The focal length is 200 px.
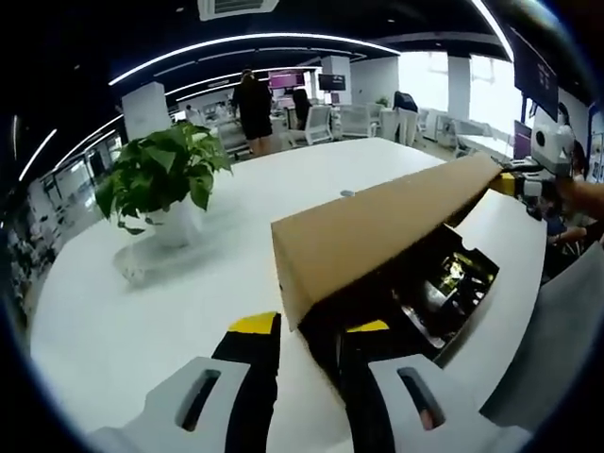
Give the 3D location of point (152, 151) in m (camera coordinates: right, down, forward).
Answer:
(-0.278, -0.130, 0.255)

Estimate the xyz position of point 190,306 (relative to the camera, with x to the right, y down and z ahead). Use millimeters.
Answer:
(-222, 152, 302)

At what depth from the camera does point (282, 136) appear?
2.83 metres

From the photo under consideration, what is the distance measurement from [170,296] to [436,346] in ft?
1.50

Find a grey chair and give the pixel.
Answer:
(557, 349)

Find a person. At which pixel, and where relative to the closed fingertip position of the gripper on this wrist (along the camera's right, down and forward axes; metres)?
(255, 109), offset (-0.732, -1.619, 2.211)

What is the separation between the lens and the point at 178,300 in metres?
0.31

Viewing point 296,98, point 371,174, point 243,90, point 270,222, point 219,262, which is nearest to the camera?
point 219,262

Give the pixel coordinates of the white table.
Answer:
(142, 312)

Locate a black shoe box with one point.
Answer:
(484, 269)

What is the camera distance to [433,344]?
0.543ft

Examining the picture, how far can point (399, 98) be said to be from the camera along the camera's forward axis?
3.10 m

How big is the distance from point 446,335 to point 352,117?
3.33 meters

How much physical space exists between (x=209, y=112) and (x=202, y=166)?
20.470 feet

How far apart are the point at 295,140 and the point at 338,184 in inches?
93.06

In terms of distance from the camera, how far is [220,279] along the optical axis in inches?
14.00

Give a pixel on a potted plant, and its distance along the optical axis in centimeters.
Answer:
(160, 189), 31.3 centimeters

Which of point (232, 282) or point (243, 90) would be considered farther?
point (243, 90)

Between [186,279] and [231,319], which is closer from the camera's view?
[231,319]

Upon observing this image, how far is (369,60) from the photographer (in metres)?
4.64

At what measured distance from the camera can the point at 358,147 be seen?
1.00 meters

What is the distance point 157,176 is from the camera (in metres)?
0.30
